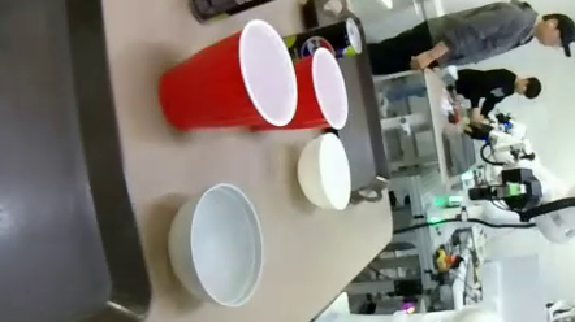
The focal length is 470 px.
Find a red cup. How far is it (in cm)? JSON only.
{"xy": [238, 83], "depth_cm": 38.0}
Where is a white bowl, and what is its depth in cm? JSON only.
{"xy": [321, 165], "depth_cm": 70.4}
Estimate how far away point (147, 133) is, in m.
0.417
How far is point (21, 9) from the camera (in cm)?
28.9
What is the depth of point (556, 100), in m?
3.848
